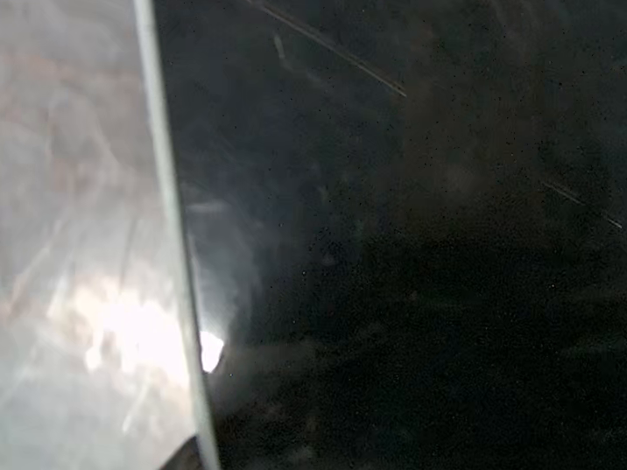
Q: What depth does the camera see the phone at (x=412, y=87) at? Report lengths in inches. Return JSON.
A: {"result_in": 3.3}
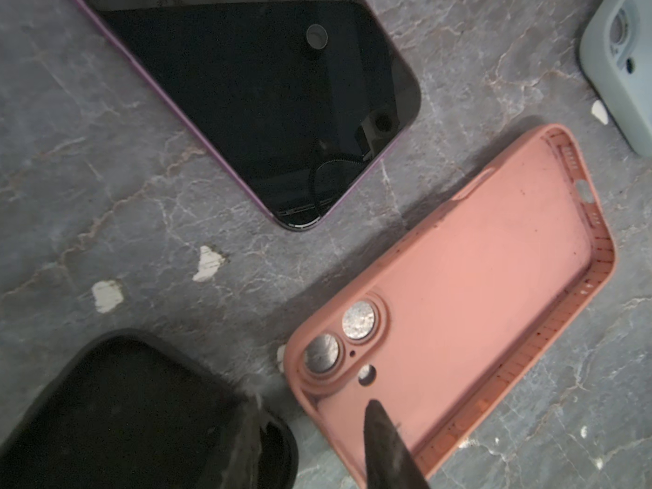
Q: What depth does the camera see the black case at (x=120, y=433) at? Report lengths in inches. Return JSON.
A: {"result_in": 3.5}
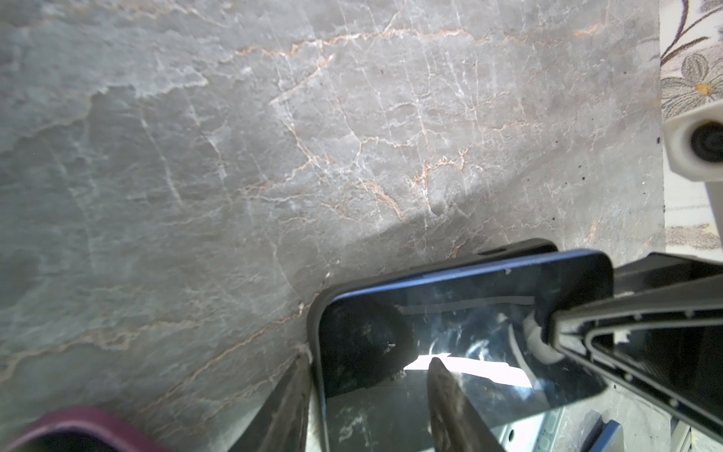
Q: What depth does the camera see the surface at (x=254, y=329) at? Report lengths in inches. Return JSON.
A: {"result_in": 3.7}
